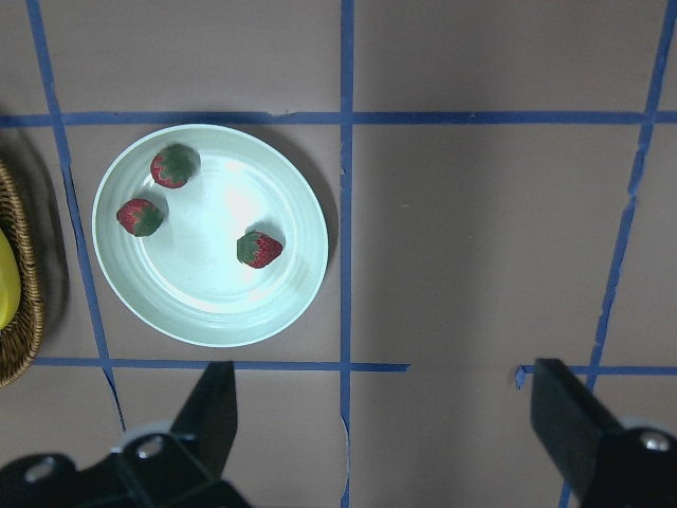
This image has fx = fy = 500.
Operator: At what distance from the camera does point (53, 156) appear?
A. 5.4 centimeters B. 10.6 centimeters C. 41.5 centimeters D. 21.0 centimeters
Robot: C
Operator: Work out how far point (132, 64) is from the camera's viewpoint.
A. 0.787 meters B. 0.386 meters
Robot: B
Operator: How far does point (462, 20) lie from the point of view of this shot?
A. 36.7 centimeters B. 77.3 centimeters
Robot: A
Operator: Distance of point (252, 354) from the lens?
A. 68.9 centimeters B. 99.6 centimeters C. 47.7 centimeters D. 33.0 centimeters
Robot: C
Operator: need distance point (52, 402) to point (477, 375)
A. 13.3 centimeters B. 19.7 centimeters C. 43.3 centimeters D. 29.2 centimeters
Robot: C
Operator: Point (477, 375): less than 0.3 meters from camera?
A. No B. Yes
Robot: A
